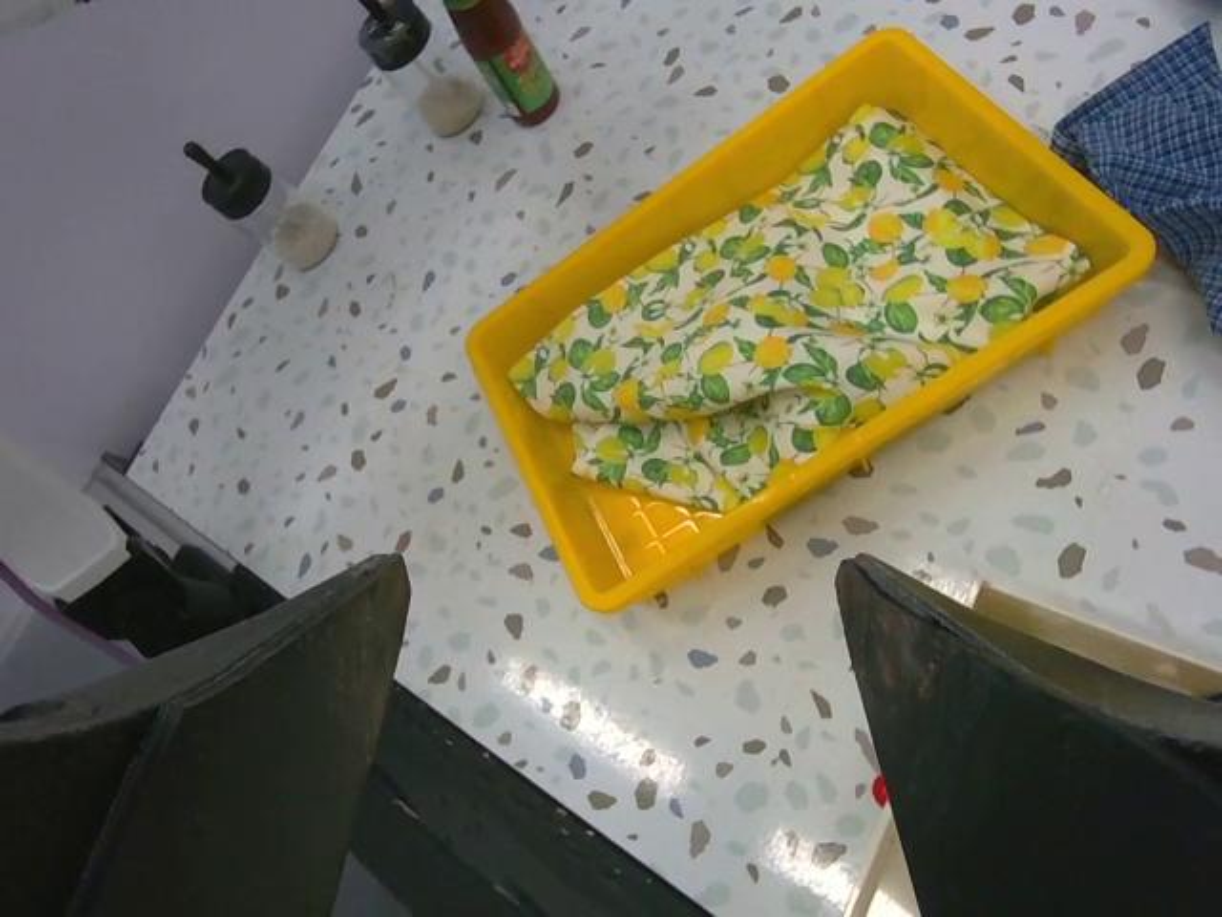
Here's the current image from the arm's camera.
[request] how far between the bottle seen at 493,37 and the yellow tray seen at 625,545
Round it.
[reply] about 43 centimeters
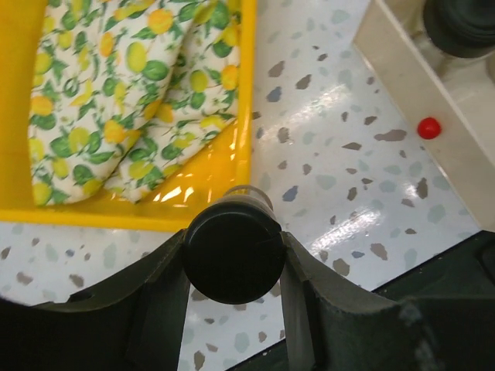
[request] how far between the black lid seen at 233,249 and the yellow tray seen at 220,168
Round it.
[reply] about 20 centimeters
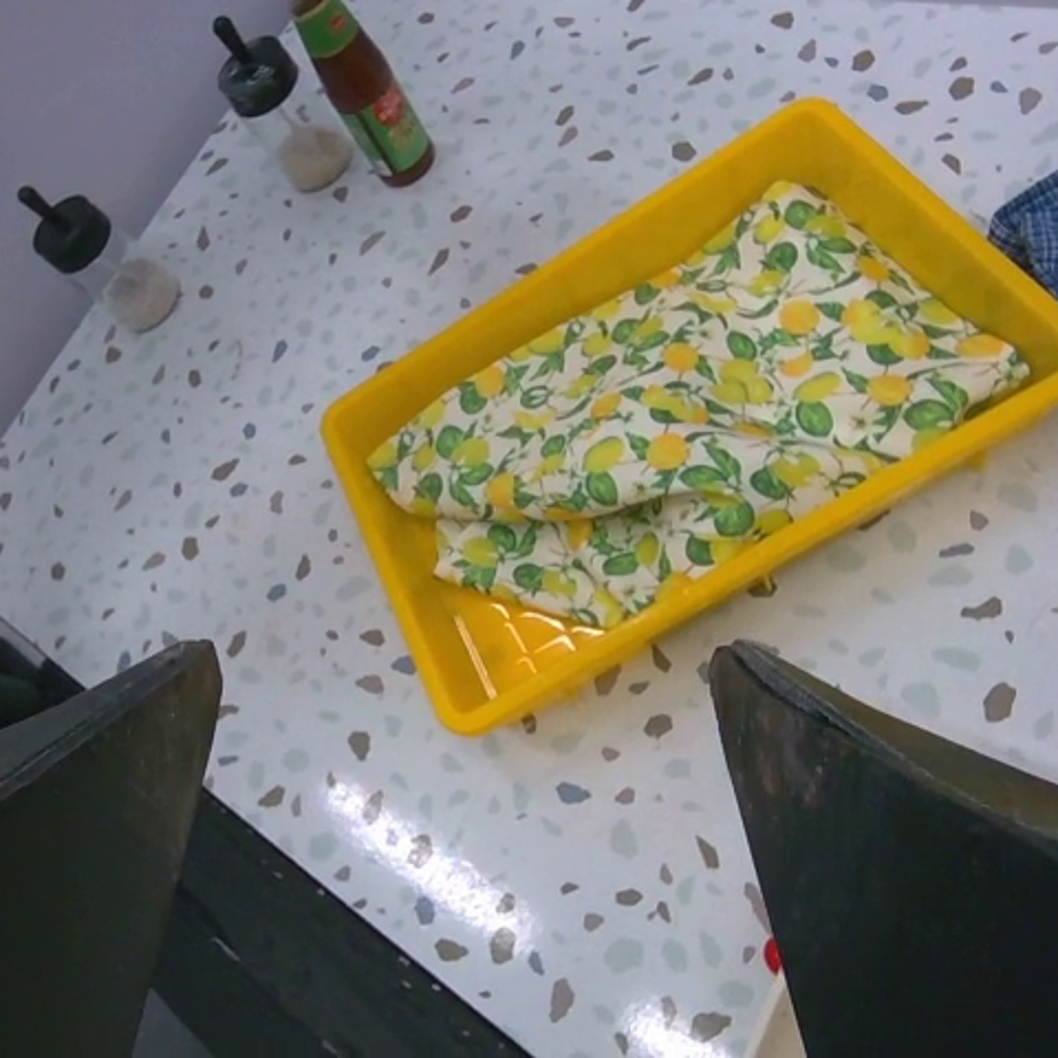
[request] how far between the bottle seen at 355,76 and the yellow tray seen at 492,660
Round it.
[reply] about 44 centimeters
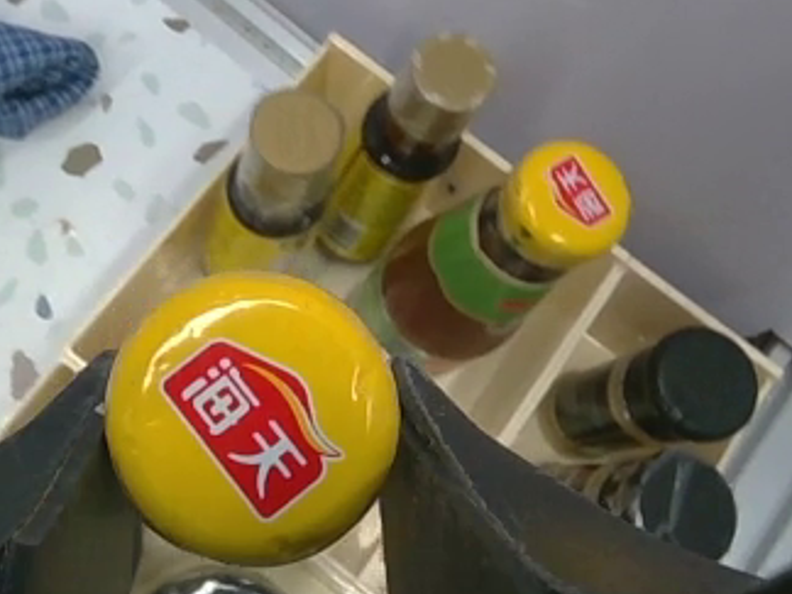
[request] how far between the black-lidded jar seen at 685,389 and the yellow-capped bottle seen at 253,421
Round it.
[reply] about 27 centimeters
